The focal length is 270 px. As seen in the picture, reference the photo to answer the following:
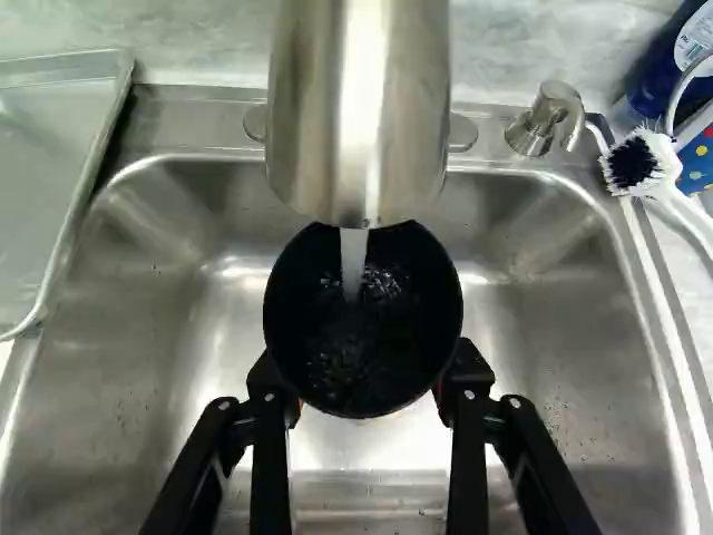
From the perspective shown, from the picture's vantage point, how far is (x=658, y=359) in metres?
0.238

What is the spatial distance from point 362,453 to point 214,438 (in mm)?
312

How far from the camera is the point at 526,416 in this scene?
0.112 m

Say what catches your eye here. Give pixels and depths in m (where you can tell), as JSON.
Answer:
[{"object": "brush", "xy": [641, 164], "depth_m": 0.263}, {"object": "steel faucet", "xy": [359, 112], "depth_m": 0.058}, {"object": "soap dispenser", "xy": [545, 122], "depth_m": 0.279}, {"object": "black cup", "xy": [412, 357]}]

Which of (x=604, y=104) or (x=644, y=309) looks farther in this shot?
(x=604, y=104)

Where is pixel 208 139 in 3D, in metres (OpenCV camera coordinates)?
(-0.172, -0.150, 0.287)

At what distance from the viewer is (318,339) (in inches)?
6.08

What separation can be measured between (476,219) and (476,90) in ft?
0.518

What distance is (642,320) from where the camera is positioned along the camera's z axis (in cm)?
25.0

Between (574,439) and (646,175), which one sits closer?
(646,175)

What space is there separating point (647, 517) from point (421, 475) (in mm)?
225

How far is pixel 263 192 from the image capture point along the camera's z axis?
1.066 feet

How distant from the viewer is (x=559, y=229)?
0.325m

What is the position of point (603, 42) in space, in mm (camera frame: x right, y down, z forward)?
(262, -263, 286)

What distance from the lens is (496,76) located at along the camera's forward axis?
320 mm

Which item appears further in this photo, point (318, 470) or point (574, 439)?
point (318, 470)

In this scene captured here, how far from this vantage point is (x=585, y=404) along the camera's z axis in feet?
0.976

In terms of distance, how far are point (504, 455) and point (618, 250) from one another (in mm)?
279
